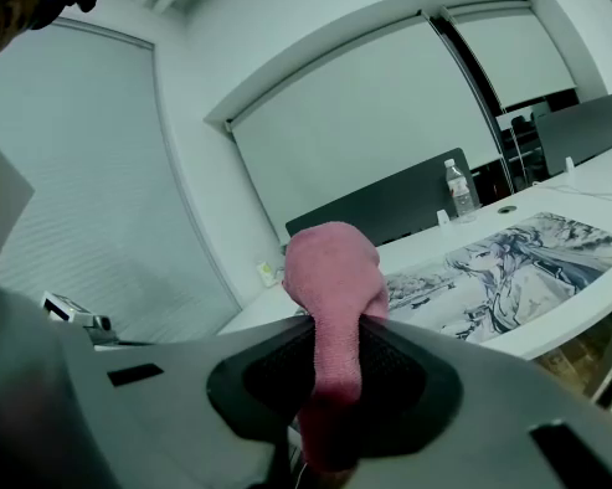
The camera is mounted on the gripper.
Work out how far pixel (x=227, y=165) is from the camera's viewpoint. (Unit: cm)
102.0cm
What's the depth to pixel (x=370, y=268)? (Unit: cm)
11.3cm
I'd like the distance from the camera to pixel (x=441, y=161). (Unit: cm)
51.8cm
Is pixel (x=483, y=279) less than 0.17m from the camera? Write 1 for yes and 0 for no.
0
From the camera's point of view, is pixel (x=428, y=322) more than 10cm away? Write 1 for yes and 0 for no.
1
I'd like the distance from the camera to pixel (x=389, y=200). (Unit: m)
0.650m
